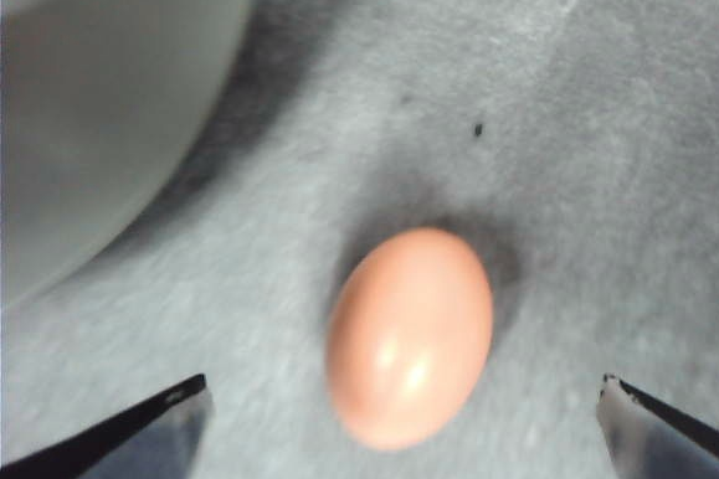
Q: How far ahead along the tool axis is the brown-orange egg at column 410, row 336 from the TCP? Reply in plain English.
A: Looking down the gripper's axis, the fingertips are behind the brown-orange egg at column 410, row 336 by 0.9 centimetres.
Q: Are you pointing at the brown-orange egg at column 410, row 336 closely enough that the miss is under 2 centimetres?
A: Yep
